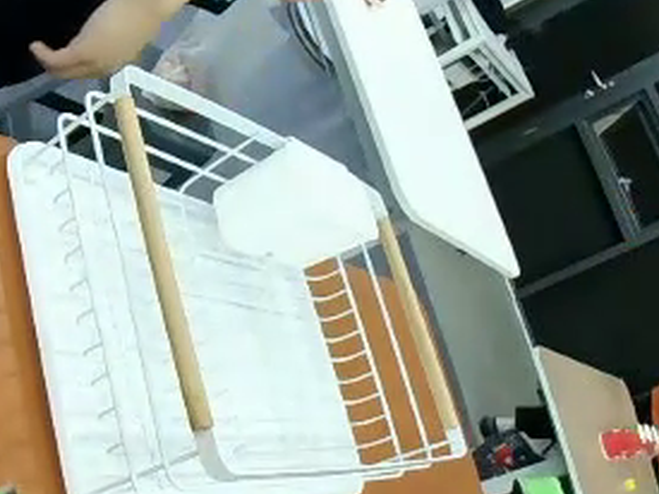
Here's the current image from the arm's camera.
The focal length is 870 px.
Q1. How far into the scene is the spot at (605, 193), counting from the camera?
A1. Around 393.6 centimeters.

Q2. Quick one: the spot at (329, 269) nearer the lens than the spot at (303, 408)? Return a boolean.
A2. False

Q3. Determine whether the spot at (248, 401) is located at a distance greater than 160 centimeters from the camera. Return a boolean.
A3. False

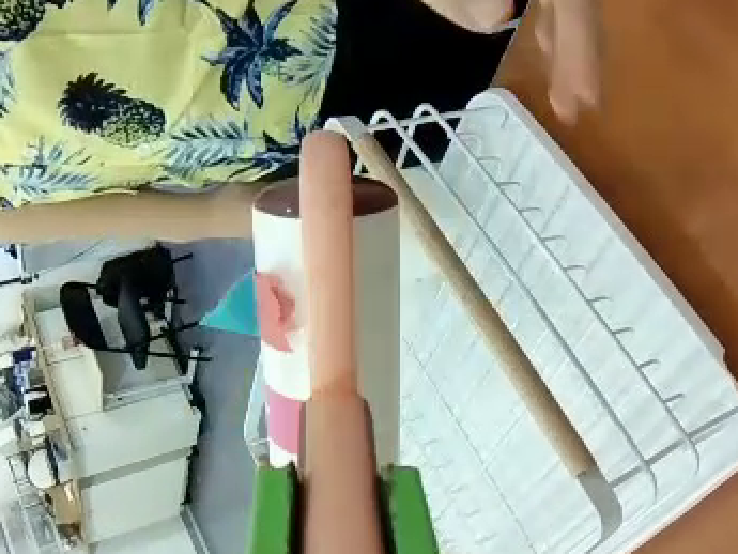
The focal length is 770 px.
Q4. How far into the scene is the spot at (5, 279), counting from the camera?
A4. Around 415.5 centimeters.

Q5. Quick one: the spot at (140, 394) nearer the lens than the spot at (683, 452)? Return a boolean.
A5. False

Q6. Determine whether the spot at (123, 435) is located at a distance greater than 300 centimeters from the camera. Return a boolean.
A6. True

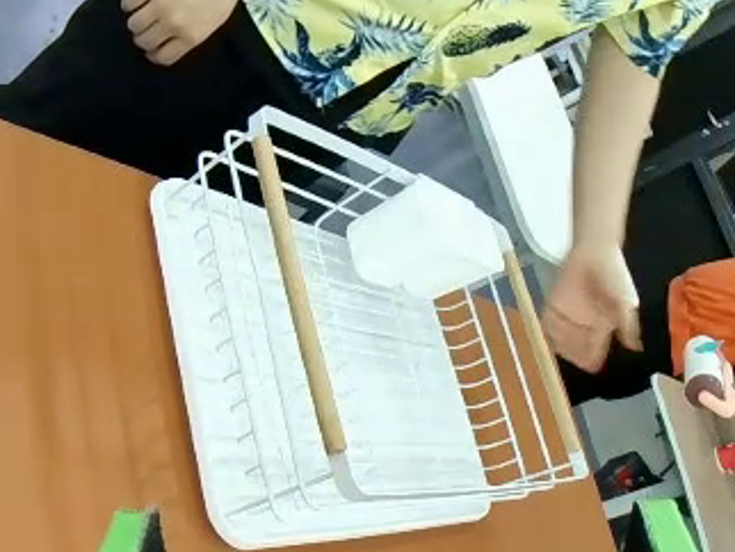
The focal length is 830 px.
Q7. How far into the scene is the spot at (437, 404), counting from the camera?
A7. Around 91.3 centimeters.

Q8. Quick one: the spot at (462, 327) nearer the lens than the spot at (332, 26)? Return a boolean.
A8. False

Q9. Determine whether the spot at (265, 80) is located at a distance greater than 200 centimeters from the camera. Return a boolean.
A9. False

